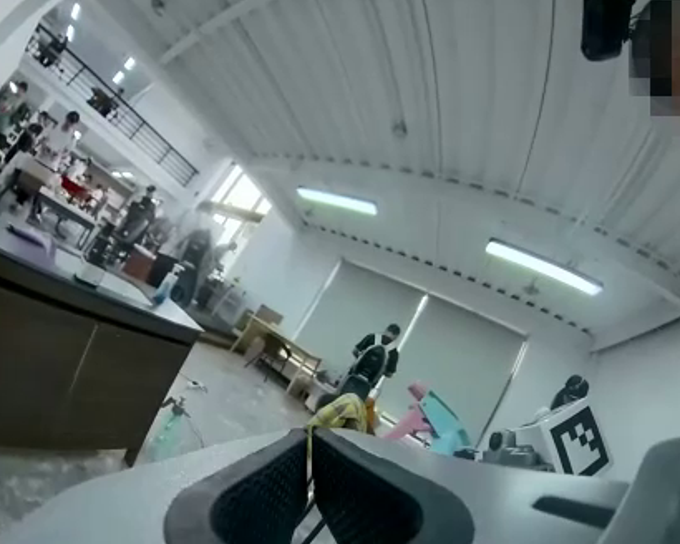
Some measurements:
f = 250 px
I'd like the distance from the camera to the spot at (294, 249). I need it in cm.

509.9 centimeters

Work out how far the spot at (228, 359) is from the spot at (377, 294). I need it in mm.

2716 millimeters

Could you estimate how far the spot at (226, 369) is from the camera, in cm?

290.1 centimeters

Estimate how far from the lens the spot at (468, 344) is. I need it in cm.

373.1 centimeters

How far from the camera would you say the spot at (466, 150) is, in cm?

200.0 centimeters

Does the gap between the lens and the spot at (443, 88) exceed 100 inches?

no

